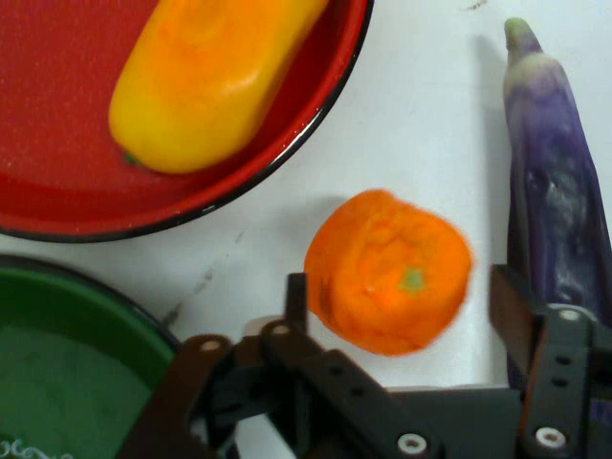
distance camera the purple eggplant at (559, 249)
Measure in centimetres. About 20.4 cm from the camera.
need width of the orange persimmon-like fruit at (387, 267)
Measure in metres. Roughly 0.058 m.
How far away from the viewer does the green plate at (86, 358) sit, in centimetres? Approximately 24.5 cm.
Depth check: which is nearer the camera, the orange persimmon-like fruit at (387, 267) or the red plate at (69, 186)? Closer: the orange persimmon-like fruit
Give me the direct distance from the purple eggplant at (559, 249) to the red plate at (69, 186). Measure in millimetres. Roughly 196 mm in a straight line.
